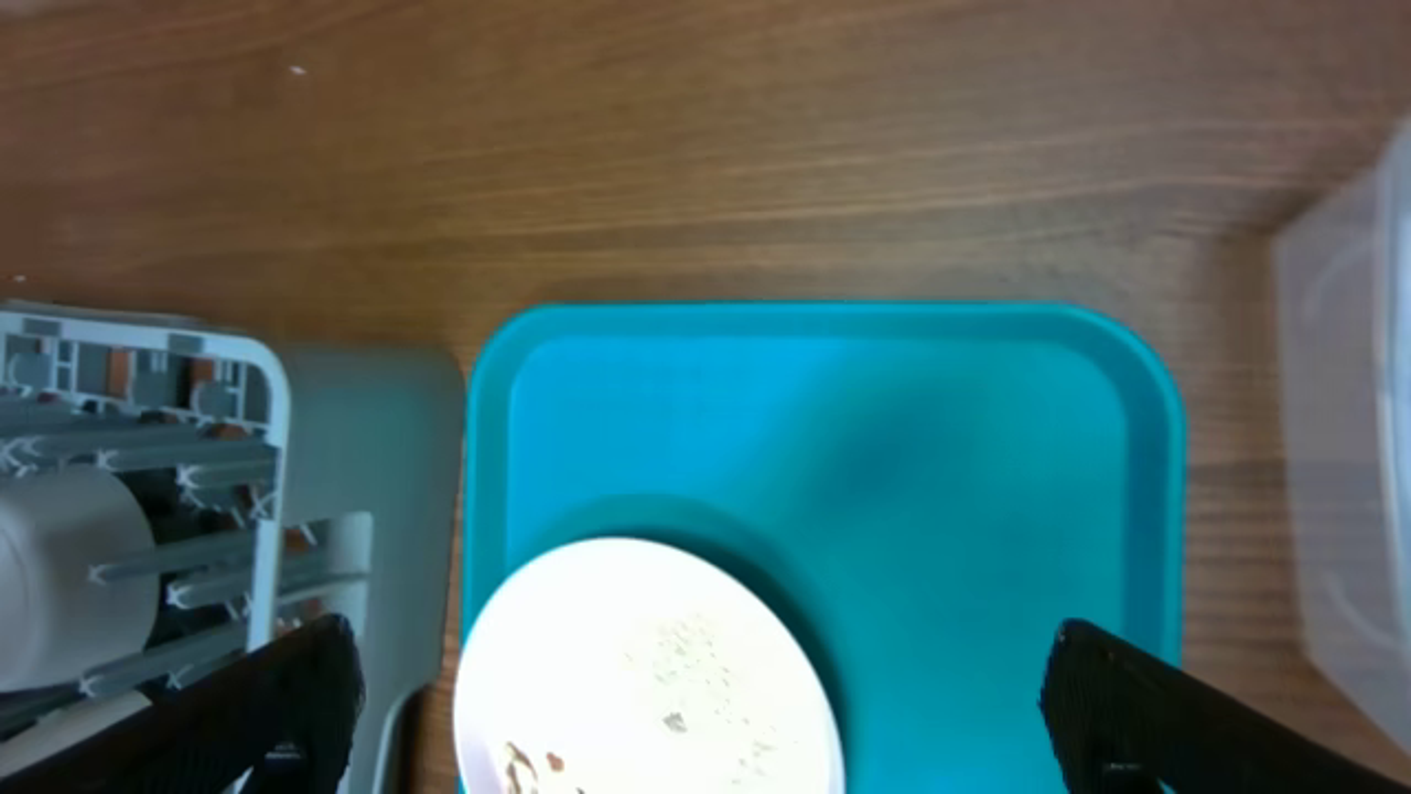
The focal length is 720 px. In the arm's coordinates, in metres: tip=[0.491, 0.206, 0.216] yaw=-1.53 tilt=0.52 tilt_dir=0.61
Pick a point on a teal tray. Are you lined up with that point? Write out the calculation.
Teal tray: pixel (909, 455)
Going straight down, the gripper lands at: (855, 476)
Offset right in the image ~ 0.022 m
Offset up in the image ~ 0.009 m
Image right, in the arm's axes = (cos(yaw), sin(yaw)) = (cos(-1.53), sin(-1.53)) = (0.041, -0.999)
Image up, in the arm's axes = (-sin(yaw), cos(yaw)) = (0.999, 0.041)
Move = offset right * image right + offset up * image up = 0.022 * (0.041, -0.999) + 0.009 * (0.999, 0.041) = (0.010, -0.022) m
New position = tip + move = (0.491, 0.206) + (0.010, -0.022) = (0.501, 0.184) m
Length of the move = sqrt(0.010**2 + (-0.022)**2) = 0.024 m
Lined up (within 0.02 m)? 0.024 >= 0.02, so no
